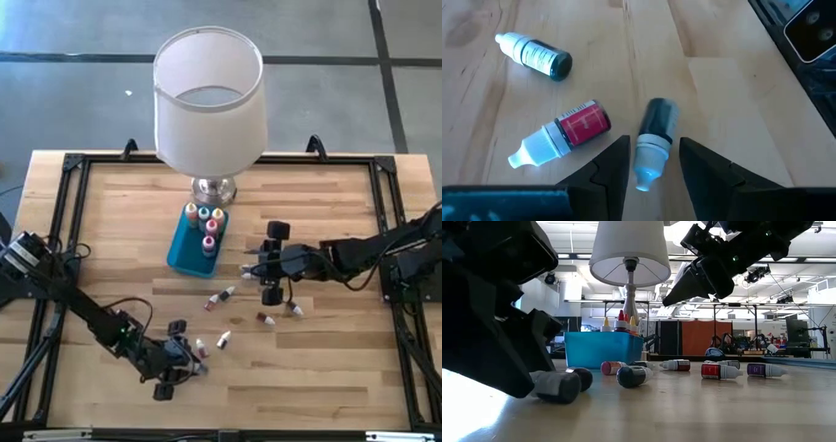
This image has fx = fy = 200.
* **fingertip-to-red bottle seen at (574, 128) lateral offset:** 4.2cm left
* **sideways move to the pale cap seen at (650, 158):** 0.5cm left
* **Wrist image vertical direction from the tool axis for the red bottle seen at (574, 128):** Up
